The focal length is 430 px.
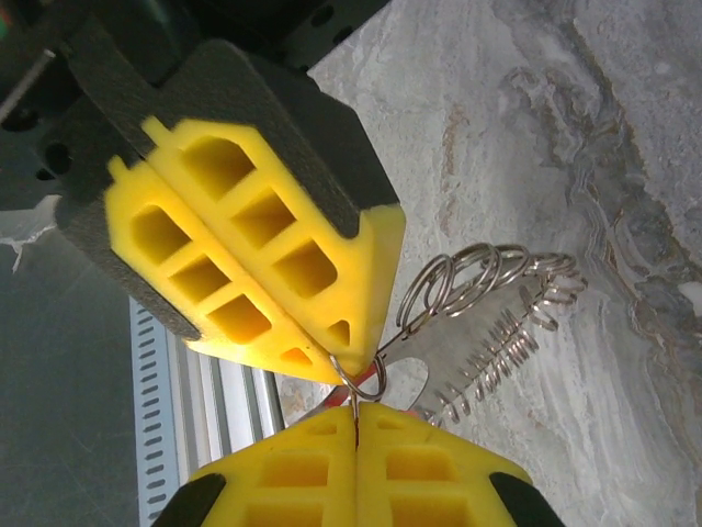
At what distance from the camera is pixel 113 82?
0.069 meters

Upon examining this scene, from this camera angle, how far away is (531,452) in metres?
0.265

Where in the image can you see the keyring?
(360, 379)

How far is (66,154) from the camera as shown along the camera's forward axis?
0.082m

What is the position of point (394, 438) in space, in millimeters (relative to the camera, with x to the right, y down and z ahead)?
(7, 30, 75)

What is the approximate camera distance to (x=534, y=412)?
0.272 m

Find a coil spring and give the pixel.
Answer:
(494, 351)

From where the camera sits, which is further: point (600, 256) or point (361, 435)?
point (600, 256)

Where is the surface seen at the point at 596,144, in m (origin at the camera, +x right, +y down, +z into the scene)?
(0.183, -0.090, 0.319)

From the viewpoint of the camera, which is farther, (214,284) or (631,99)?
(631,99)

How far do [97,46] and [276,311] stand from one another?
0.054 m

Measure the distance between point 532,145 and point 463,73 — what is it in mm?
100

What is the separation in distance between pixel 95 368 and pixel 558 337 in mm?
400

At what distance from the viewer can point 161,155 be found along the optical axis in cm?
7.3

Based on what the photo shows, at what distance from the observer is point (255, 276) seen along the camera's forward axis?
83mm

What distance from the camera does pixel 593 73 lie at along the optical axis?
34.0 centimetres

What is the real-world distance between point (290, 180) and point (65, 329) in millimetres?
463

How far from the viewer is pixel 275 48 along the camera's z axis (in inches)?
4.05
